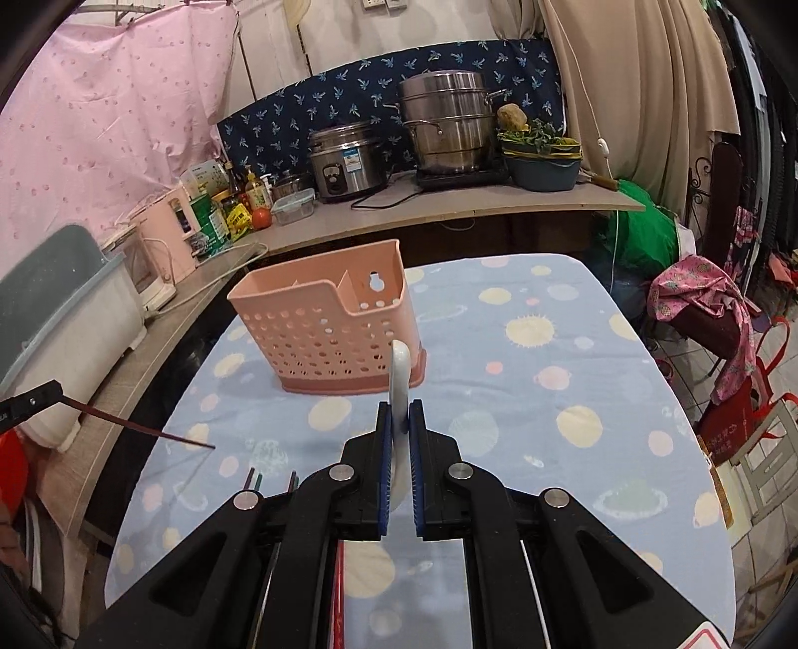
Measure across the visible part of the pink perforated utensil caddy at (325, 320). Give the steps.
Real size ≈ 16.2 cm
Edge pixels: (309, 255), (343, 394)
Size in pixels = √((343 - 309)² + (394 - 255)²) = 143 px
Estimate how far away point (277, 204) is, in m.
0.907
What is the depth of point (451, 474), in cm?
7.1
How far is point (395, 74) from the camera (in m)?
0.862
